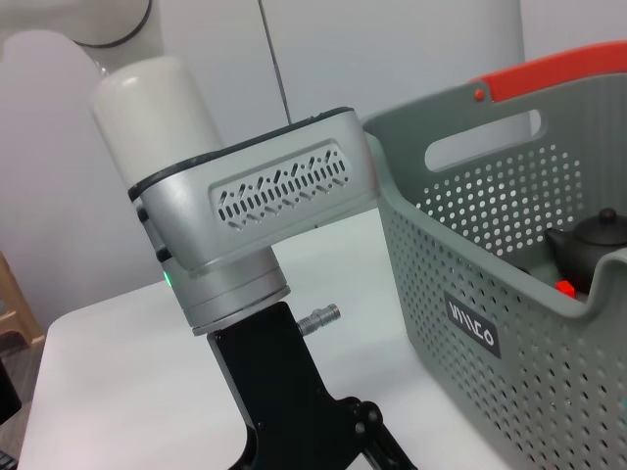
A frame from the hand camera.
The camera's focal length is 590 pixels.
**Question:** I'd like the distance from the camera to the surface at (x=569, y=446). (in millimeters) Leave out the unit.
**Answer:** 288

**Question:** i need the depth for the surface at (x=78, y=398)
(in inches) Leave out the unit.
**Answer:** 21.6

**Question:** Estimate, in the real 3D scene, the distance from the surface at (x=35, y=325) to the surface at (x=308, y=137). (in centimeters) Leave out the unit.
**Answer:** 230.4

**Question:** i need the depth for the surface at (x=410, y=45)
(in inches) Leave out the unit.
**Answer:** 30.6

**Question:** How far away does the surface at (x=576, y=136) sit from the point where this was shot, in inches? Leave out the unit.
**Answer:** 20.4

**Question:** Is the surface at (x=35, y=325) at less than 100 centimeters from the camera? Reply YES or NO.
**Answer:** NO

